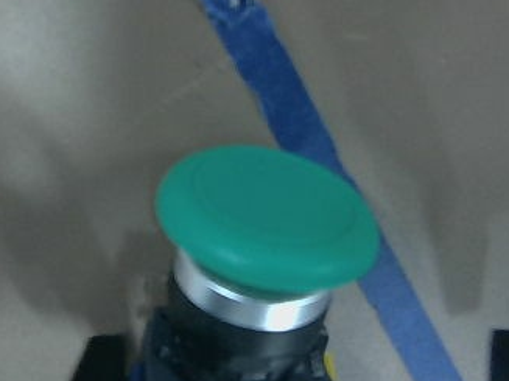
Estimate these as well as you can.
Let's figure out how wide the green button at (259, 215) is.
3.9 cm or so.
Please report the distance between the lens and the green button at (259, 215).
Approximately 12.1 cm.
